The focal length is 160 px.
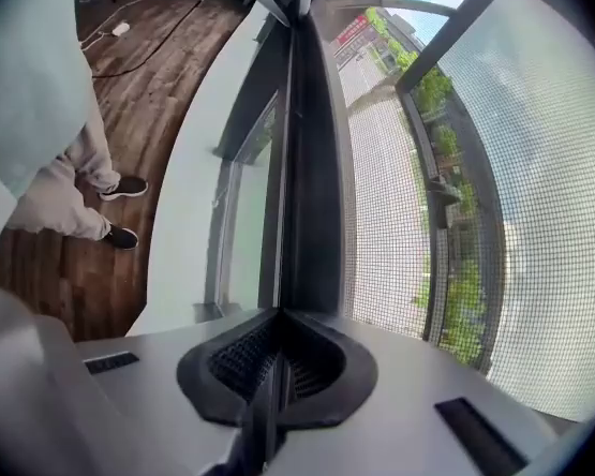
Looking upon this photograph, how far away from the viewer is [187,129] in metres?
0.72

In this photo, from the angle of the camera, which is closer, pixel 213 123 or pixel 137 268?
pixel 137 268

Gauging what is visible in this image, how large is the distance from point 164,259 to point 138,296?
0.28 meters

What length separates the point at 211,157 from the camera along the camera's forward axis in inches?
32.29

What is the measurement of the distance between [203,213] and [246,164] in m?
0.39

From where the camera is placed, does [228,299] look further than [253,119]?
Yes

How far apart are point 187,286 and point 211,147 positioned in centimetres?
81.8

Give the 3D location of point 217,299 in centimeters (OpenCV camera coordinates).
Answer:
(-43.7, 34.6, 80.4)

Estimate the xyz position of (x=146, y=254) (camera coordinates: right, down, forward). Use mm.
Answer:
(-805, 101, 661)

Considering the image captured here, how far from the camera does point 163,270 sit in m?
0.65

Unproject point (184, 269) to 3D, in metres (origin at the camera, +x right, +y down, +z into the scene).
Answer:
(-0.578, 0.171, 0.721)

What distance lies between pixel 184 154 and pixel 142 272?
703 millimetres

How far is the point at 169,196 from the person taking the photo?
26.95 inches

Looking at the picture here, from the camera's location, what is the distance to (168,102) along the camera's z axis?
69.3cm

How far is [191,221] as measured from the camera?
75.5 cm

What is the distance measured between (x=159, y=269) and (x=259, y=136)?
32.73 inches

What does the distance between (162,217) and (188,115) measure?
0.66 m

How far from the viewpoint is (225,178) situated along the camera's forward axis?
87.5 cm

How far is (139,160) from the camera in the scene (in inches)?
24.76

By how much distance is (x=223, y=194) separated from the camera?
866mm
